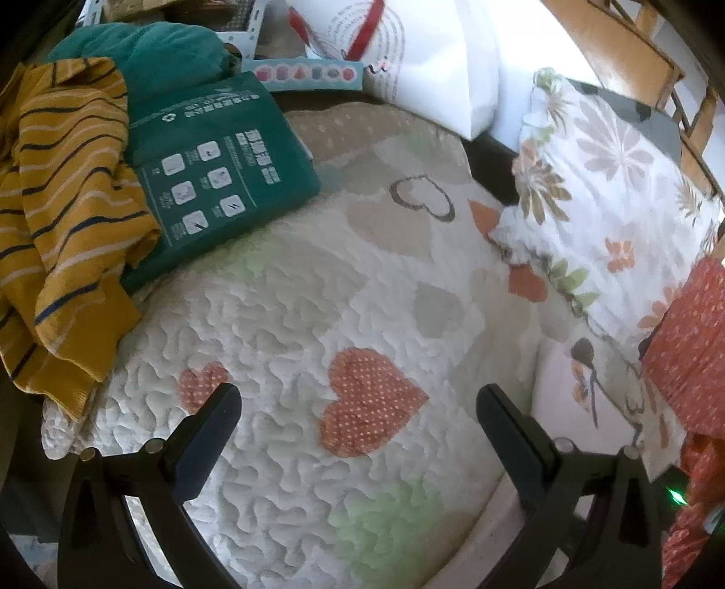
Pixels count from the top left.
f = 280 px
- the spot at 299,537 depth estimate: 0.139 meters
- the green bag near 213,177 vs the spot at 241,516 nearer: The spot at 241,516
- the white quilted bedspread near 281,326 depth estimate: 0.220 meters
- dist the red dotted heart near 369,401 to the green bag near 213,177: 0.249 meters
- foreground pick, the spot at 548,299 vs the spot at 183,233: The spot at 183,233
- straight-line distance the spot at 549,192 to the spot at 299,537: 0.545 meters
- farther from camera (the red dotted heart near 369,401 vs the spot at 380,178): The spot at 380,178
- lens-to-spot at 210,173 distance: 0.220 meters
